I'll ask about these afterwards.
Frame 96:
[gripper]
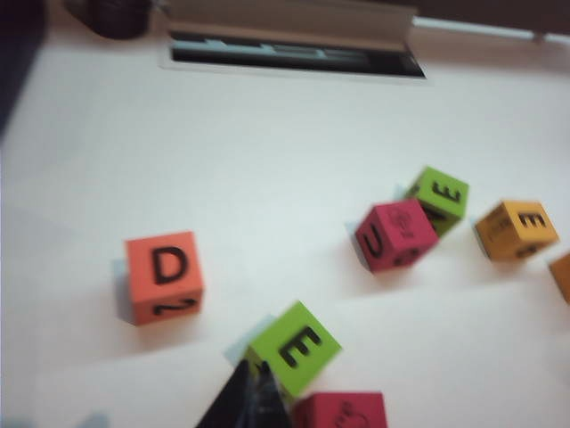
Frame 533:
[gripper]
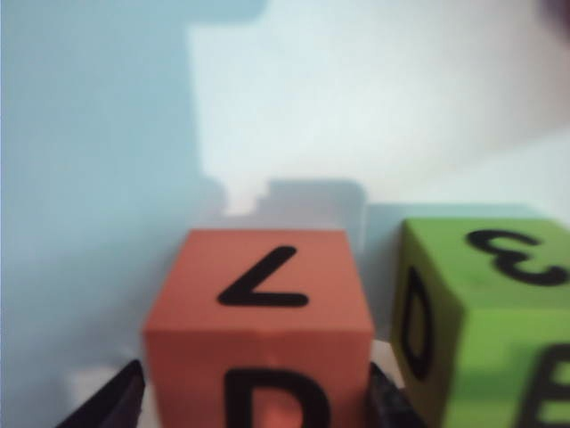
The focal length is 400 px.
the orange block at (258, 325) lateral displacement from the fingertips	0.2 cm to the right.
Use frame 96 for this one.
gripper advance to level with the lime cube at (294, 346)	14.2 cm.
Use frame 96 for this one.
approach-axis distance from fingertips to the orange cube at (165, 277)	17.0 cm.
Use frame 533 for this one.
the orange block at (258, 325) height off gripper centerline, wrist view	1.8 cm up.
